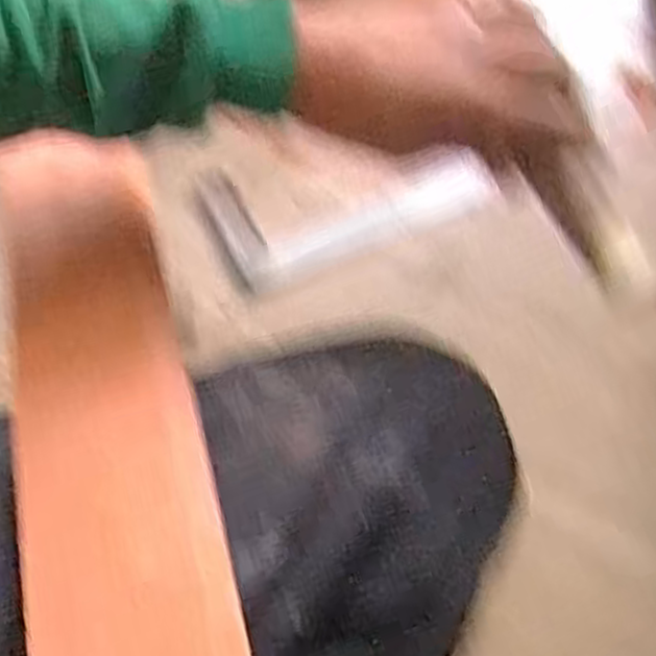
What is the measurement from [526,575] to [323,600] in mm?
197

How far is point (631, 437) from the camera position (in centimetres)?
53.0

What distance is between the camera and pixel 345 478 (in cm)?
38.1

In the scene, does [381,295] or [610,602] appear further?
[381,295]

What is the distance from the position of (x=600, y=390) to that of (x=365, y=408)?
0.197 metres

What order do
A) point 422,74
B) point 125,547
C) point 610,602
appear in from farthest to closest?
point 610,602, point 422,74, point 125,547

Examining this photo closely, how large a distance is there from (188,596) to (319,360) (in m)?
0.136

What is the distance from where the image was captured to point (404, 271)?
59.8 centimetres

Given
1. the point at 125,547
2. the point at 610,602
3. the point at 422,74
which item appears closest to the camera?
the point at 125,547

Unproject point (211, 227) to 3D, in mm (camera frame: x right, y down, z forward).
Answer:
(-86, -74, 606)

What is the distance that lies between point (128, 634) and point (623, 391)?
0.340 metres

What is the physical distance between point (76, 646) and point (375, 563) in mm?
130

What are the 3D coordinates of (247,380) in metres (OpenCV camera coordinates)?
(-0.040, 0.026, 0.416)

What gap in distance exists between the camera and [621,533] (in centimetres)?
52.3

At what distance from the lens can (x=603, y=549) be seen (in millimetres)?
520

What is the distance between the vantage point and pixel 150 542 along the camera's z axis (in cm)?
35.5

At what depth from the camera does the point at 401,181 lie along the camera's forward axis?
0.627m

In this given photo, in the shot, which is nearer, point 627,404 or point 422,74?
point 422,74

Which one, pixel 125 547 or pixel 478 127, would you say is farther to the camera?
pixel 478 127

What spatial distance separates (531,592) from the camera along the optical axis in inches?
20.10

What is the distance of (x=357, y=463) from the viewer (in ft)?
1.265

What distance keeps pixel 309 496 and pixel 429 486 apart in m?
0.059

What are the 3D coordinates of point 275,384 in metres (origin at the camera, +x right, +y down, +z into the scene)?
(-0.026, 0.028, 0.411)
